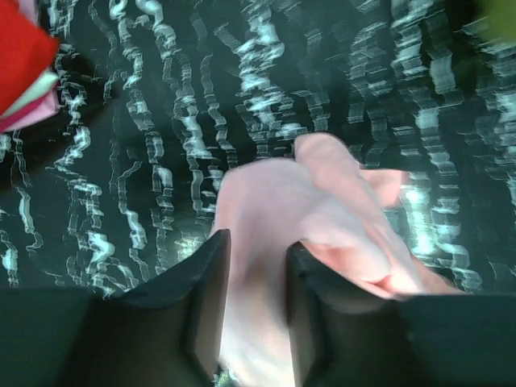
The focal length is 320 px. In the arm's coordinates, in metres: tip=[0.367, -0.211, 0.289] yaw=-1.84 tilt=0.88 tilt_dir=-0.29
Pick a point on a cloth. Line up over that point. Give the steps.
Cloth: pixel (29, 50)
Going straight down, the gripper lands at: (252, 213)
Gap right in the picture: about -0.246 m
Gap up in the picture: about 0.180 m
Picture right, in the arm's axes = (cos(yaw), sin(yaw)) = (cos(-1.84), sin(-1.84)) = (-0.266, -0.964)
Picture up, in the arm's axes = (-sin(yaw), cos(yaw)) = (0.964, -0.266)
Move = gap right * picture right + gap up * picture up = -0.246 * (-0.266, -0.964) + 0.180 * (0.964, -0.266) = (0.239, 0.189) m
Goal = tip + move = (0.367, -0.211) + (0.239, 0.189) = (0.606, -0.022) m
Distance to move = sqrt(0.239^2 + 0.189^2) = 0.305 m
Already lined up (within 0.02 m)? 0.305 >= 0.02, so no
